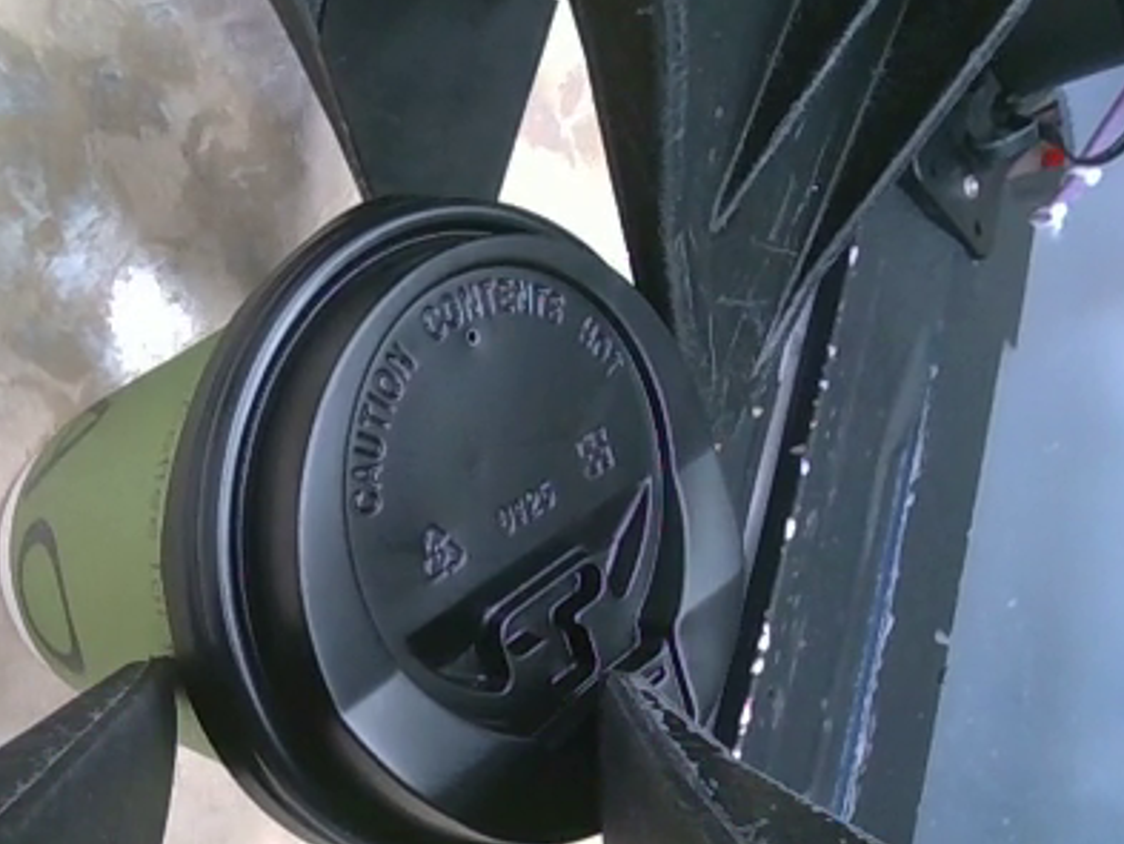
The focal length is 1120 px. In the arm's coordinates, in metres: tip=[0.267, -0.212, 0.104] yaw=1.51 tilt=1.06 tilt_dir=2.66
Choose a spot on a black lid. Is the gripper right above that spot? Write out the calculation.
Black lid: pixel (453, 510)
Going straight down, the gripper lands at: (380, 696)
Error right in the picture: about -0.002 m
Error up in the picture: about 0.024 m
Picture right, in the arm's axes = (cos(yaw), sin(yaw)) = (cos(1.51), sin(1.51)) = (0.061, 0.998)
Picture up, in the arm's axes = (-sin(yaw), cos(yaw)) = (-0.998, 0.061)
Move = error right * picture right + error up * picture up = -0.002 * (0.061, 0.998) + 0.024 * (-0.998, 0.061) = (-0.024, -0.001) m
Goal = tip + move = (0.267, -0.212) + (-0.024, -0.001) = (0.243, -0.213) m
Distance to move = sqrt((-0.024)^2 + (-0.001)^2) = 0.024 m
Lined up (within 0.02 m)? 0.024 >= 0.02, so no
